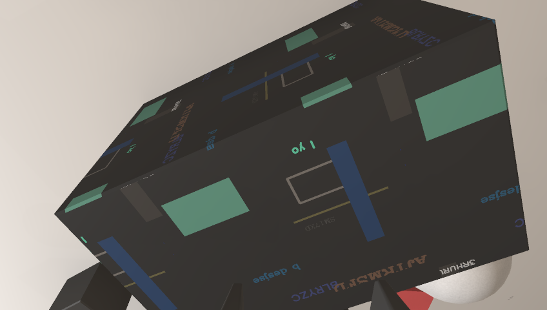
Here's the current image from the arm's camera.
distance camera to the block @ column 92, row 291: 217 millimeters.
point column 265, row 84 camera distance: 118 millimeters.
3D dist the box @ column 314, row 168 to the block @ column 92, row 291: 188 millimeters.
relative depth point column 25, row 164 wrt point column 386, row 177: 99 millimeters.
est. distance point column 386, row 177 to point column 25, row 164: 196 millimeters.
